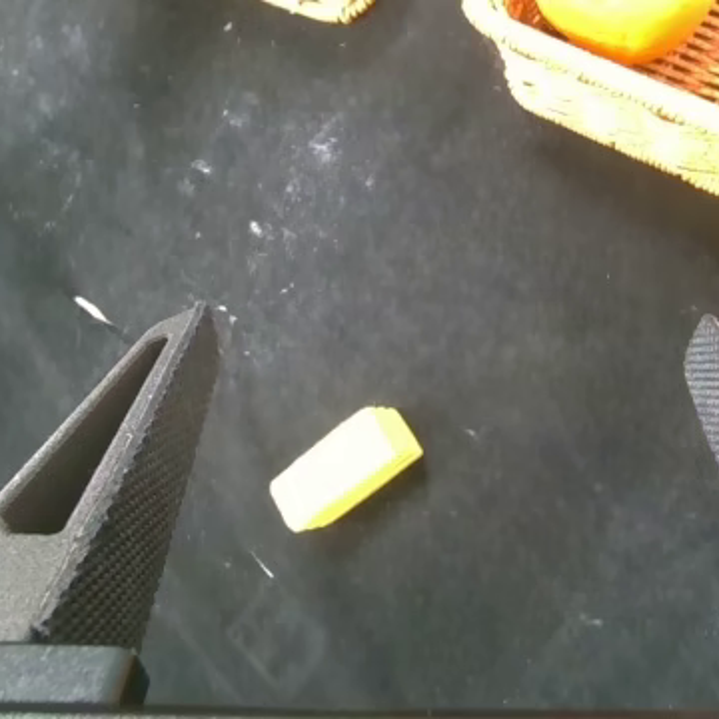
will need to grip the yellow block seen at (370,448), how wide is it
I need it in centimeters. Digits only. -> 3.3
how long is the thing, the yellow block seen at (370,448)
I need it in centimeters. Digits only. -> 7.2
